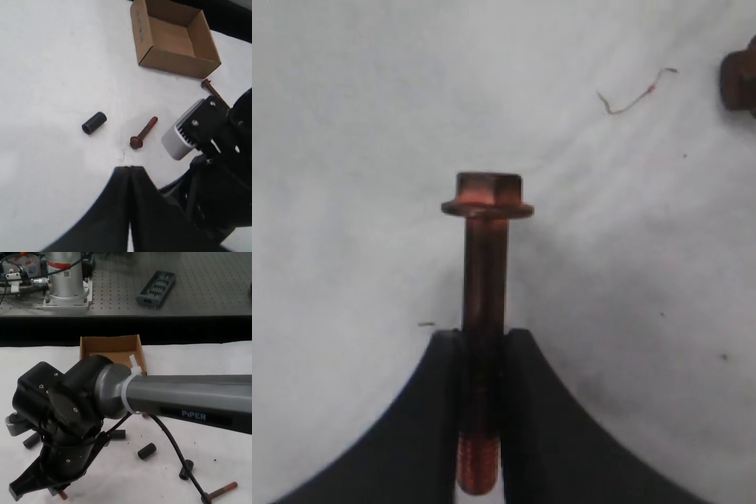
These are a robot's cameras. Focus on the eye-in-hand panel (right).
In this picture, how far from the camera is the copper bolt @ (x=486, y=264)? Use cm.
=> 10.9 centimeters
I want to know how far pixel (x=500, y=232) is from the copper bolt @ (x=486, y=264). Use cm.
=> 0.7 centimeters
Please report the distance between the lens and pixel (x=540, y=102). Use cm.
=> 13.7 centimeters
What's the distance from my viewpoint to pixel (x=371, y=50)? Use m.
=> 0.140 meters
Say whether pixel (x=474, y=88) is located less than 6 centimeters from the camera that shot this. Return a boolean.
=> false
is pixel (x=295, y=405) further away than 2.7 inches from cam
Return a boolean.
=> true
